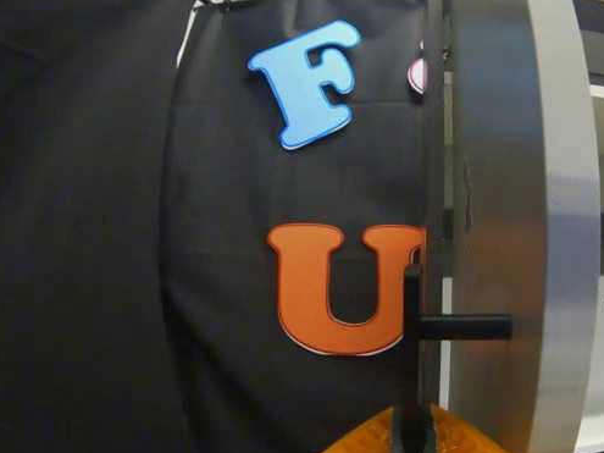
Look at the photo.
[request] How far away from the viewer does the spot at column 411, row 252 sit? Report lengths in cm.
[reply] About 69.3 centimeters.
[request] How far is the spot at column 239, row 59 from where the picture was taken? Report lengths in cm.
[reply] It's about 84.4 centimeters away.
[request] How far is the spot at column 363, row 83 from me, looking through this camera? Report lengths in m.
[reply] 0.765 meters.
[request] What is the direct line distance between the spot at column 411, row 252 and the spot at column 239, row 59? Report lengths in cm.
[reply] I'd say 64.1 centimeters.
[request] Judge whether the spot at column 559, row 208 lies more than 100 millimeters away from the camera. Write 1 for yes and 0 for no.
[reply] 0
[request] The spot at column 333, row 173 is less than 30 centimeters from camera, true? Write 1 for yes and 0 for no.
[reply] 0
